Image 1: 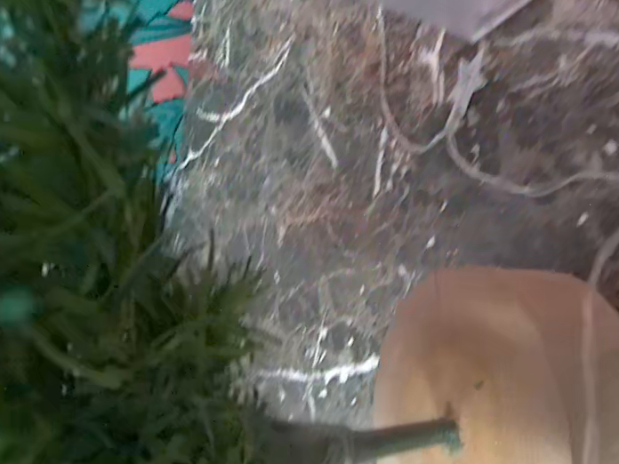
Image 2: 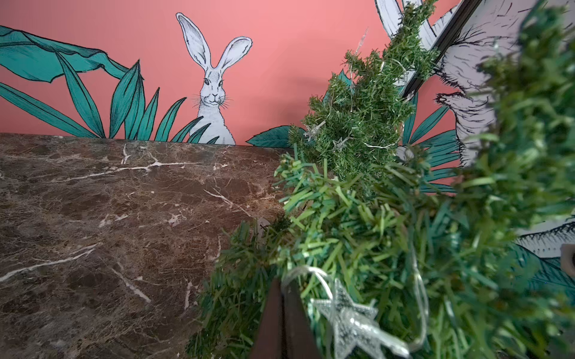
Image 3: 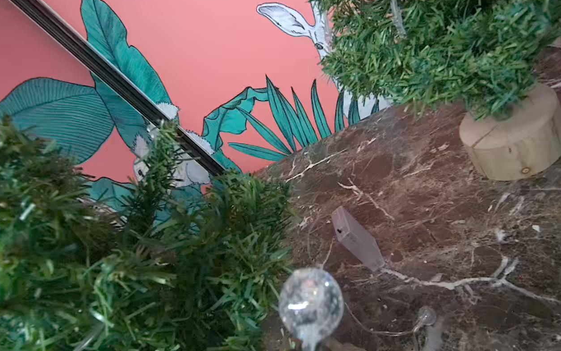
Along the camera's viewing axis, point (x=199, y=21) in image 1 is 722 mm out.
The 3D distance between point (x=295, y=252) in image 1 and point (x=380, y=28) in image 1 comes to 167 mm.
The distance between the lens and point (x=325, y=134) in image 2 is 384 mm.
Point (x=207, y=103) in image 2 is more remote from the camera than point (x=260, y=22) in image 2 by 80 mm.
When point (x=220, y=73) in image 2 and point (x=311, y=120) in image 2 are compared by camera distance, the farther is point (x=220, y=73) in image 2.
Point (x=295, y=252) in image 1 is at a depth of 459 mm.
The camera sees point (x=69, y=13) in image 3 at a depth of 781 mm.
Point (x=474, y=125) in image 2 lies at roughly 577 mm from the camera.
